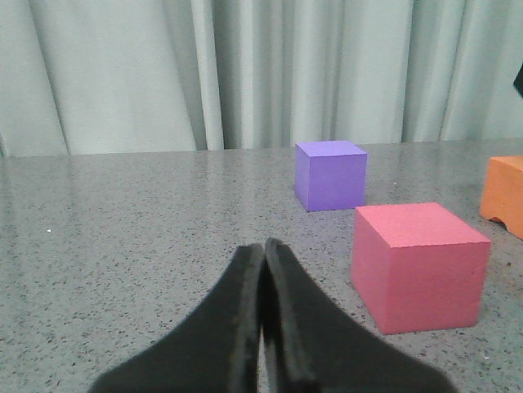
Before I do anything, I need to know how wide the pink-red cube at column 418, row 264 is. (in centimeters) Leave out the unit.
8.7
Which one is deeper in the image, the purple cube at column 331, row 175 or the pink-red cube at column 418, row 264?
purple cube
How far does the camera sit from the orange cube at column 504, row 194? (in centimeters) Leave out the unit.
36.8
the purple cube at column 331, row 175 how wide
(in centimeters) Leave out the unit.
7.7
